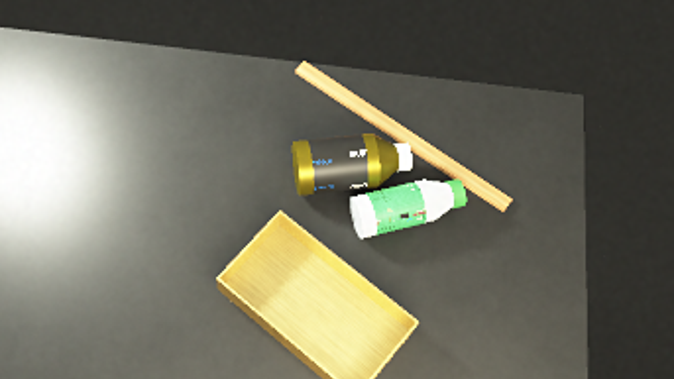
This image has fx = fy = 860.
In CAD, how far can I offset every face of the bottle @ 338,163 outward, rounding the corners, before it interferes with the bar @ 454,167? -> 2 centimetres
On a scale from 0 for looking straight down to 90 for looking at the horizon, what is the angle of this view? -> 24°
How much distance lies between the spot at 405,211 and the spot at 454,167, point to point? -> 10 centimetres
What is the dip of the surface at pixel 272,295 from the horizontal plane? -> 0°
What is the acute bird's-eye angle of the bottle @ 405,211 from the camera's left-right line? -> 17°
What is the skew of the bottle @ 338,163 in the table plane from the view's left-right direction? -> 9°
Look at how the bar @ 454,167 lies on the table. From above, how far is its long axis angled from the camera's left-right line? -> 36°
